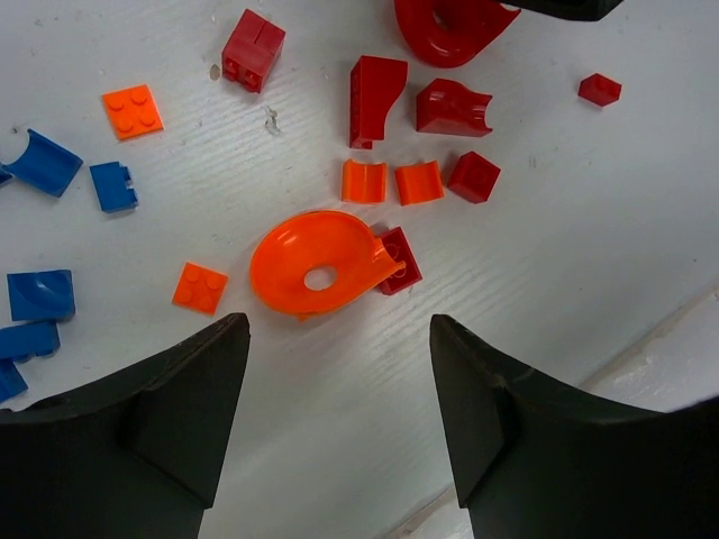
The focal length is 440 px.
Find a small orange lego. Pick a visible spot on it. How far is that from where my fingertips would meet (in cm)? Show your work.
Where the fingertips would meet: pixel (344, 323), depth ≈ 14.9 cm
Small orange lego: pixel (130, 107), depth ≈ 15.6 cm
Ahead = object depth − fingertip depth = 15.6 − 14.9 = 0.7 cm
Right of the fingertips ≈ -7.7 cm
Down from the fingertips ≈ -7.7 cm
Distance = √(ahead² + right² + down²) = √(0.7² + (-7.7)² + (-7.7)²) = 10.9 cm
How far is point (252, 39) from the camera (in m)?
0.155
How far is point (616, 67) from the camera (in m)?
0.218
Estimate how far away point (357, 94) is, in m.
0.171
